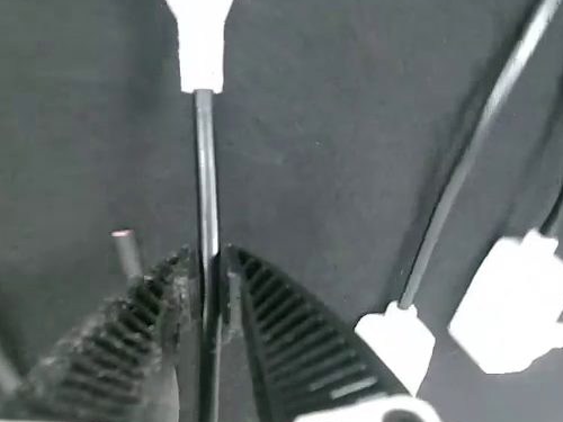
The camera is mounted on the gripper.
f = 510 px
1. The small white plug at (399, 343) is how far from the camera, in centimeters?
21.5 cm.
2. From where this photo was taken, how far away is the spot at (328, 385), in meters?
0.090 m.
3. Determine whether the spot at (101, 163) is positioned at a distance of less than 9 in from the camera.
Yes.
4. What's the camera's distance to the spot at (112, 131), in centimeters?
14.4 cm.
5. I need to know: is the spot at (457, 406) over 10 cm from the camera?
Yes.
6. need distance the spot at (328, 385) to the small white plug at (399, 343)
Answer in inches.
5.3 in.
